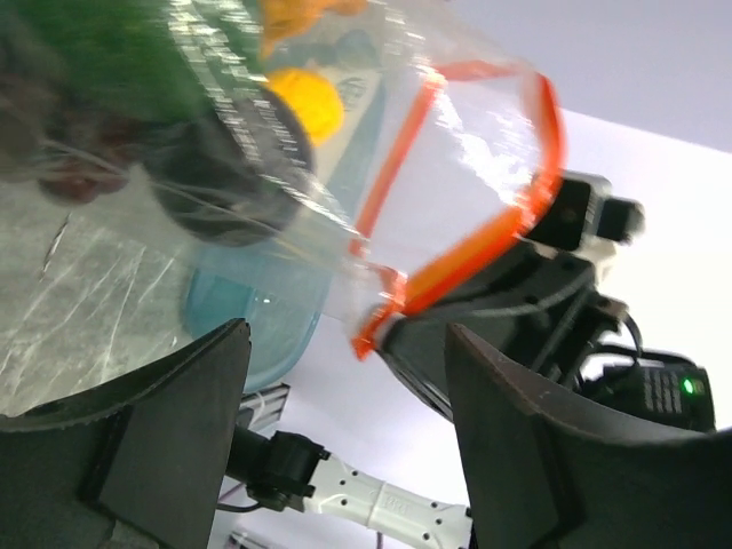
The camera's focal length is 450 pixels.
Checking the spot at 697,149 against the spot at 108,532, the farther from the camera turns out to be the spot at 697,149.
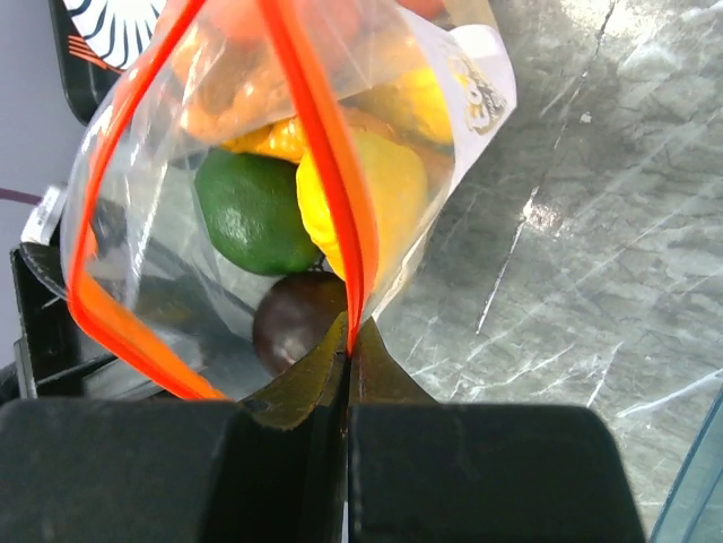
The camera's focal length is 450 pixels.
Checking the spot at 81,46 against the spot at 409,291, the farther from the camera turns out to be the spot at 81,46.
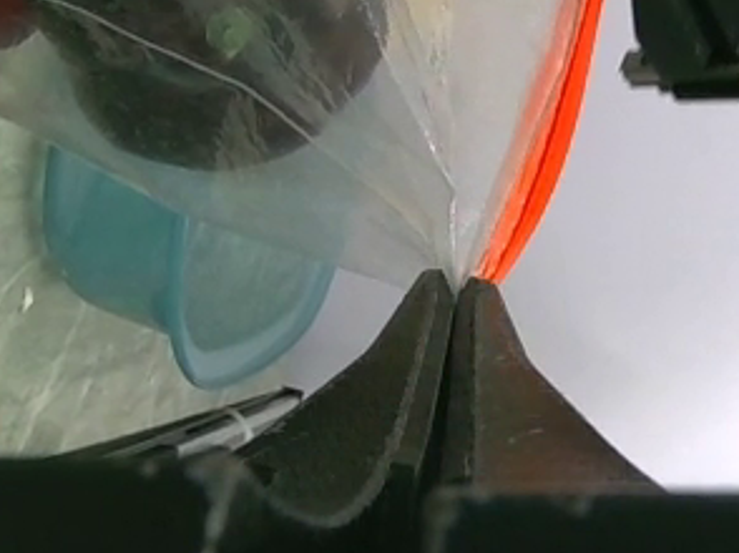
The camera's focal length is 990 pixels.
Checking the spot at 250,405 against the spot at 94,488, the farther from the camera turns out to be the spot at 250,405.
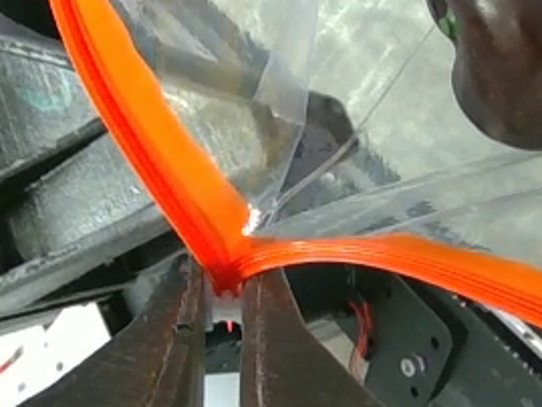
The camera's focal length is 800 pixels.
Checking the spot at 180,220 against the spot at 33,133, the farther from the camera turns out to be the spot at 33,133.
